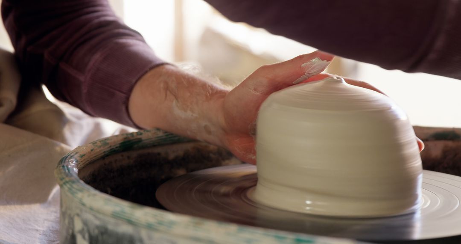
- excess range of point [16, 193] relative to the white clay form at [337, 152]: 18.7 centimetres
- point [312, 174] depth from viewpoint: 75.5 centimetres
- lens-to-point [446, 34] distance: 65.8 centimetres
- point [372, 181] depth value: 75.2 centimetres
